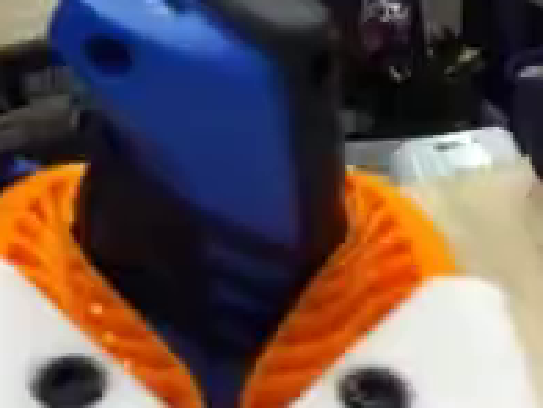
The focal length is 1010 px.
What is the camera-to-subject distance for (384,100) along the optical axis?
9.334 feet

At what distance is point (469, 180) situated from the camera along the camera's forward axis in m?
0.941

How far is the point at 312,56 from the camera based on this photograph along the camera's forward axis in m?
0.161

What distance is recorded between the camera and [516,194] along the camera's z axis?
2.946 ft

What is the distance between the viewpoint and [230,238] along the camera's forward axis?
0.552 feet

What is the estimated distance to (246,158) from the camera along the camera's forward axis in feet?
0.538

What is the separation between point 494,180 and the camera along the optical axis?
0.931 m

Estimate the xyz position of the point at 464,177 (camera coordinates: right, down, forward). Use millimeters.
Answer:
(176, -25, 942)

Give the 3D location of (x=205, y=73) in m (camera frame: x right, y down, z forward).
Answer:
(-0.011, -0.021, 0.160)

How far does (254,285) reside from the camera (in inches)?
6.69

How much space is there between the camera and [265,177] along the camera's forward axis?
0.165m
